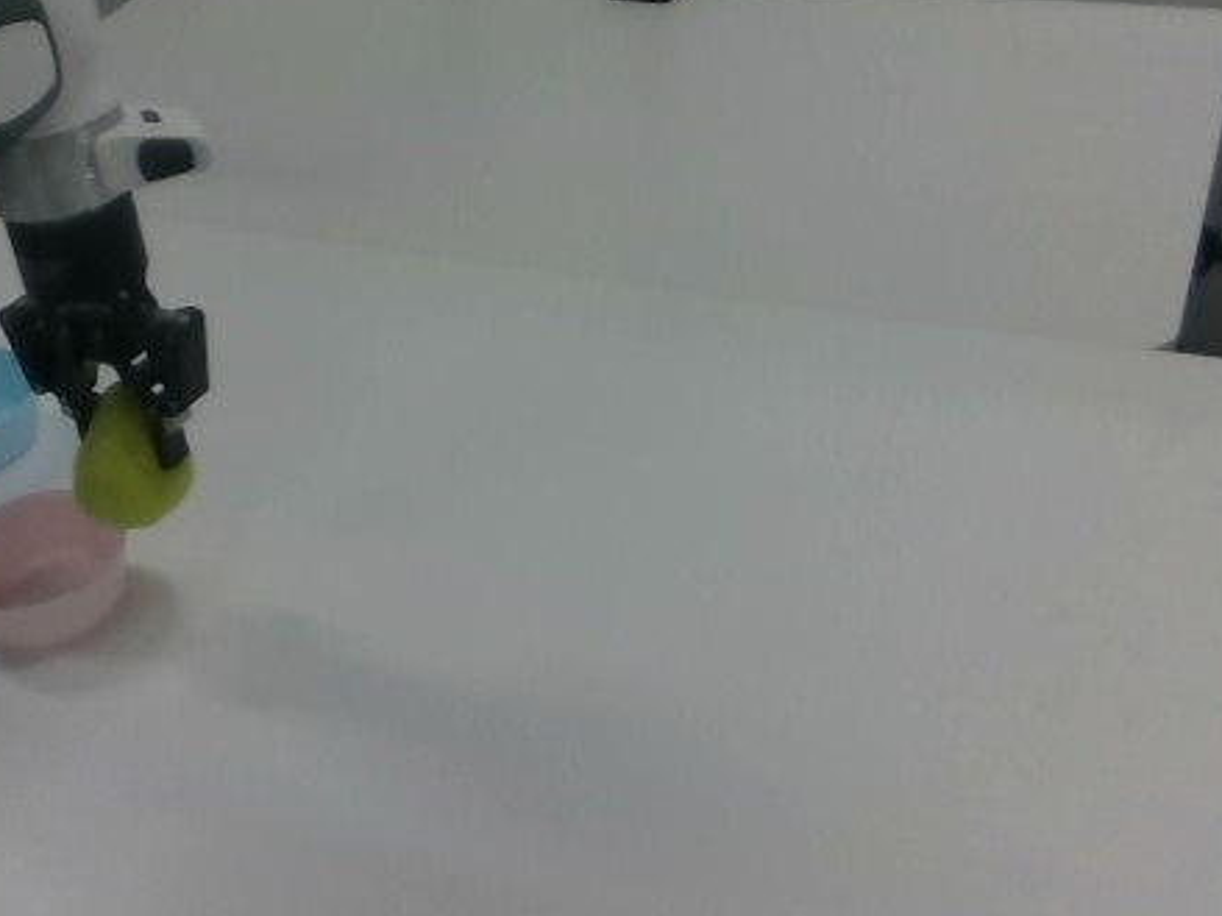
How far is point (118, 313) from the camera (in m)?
0.986
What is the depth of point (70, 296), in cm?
96.5
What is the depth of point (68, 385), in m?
1.037
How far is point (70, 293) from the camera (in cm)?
96.4
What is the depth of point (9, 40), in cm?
84.8
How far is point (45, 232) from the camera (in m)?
0.953
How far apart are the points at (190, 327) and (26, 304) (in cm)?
11.9
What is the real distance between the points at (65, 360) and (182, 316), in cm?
8.9
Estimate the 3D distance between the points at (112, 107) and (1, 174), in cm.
7.2
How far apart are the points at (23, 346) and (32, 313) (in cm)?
2.3
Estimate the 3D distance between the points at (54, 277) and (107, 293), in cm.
3.1
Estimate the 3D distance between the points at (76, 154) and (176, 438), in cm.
19.1
